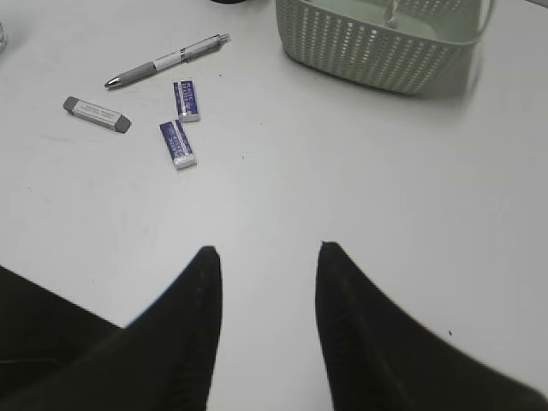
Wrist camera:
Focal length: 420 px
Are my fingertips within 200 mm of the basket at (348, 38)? No
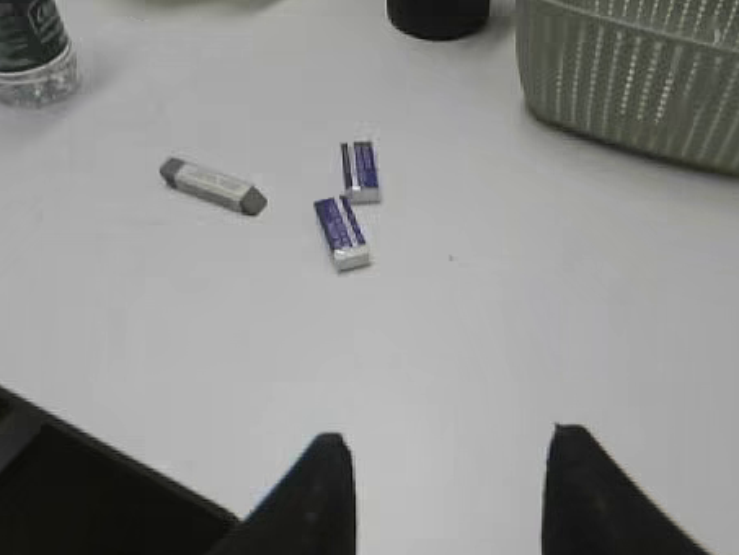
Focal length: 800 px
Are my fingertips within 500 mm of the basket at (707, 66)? Yes
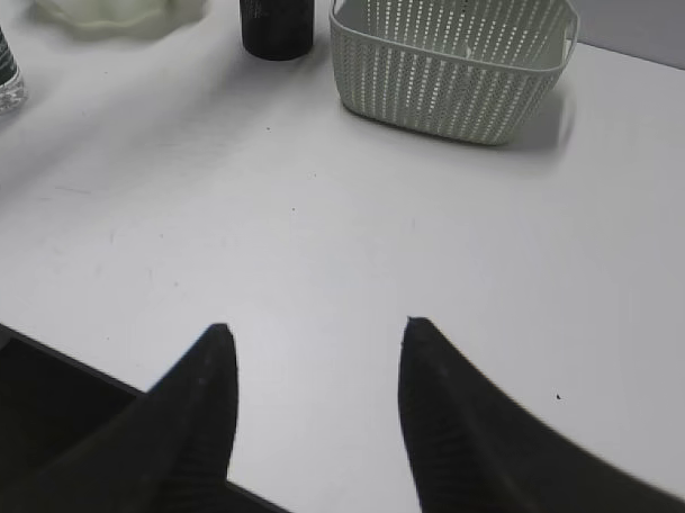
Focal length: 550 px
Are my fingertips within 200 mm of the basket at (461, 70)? No
